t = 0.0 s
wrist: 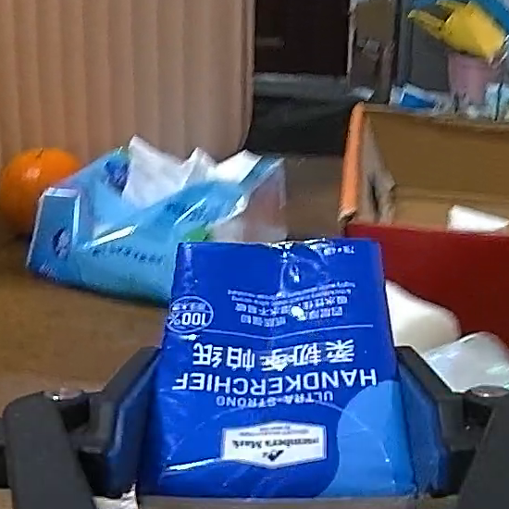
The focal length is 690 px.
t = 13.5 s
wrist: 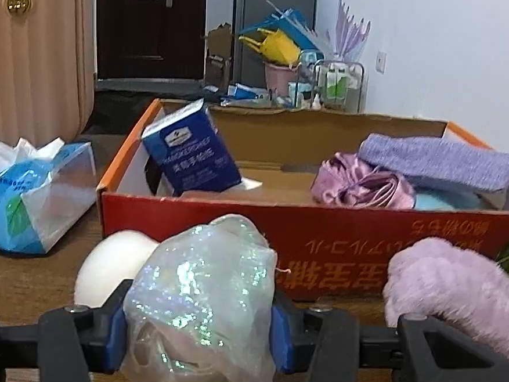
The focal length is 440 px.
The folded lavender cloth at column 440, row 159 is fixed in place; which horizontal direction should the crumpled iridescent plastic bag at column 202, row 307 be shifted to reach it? right
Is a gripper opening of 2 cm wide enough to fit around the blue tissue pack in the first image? Nope
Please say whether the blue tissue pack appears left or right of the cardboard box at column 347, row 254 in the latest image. left
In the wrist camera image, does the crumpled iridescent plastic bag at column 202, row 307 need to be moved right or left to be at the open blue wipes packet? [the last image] left
